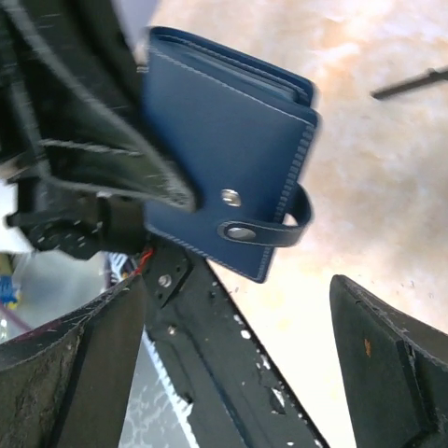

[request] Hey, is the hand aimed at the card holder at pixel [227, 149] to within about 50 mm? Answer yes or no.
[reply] yes
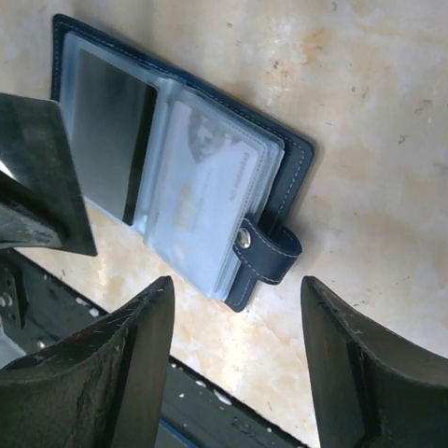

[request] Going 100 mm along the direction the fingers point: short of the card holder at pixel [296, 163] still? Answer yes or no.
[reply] no
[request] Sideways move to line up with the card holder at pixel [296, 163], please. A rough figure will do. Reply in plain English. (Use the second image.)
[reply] Something like 24 mm right.
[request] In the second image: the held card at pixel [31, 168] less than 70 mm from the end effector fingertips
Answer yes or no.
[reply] no
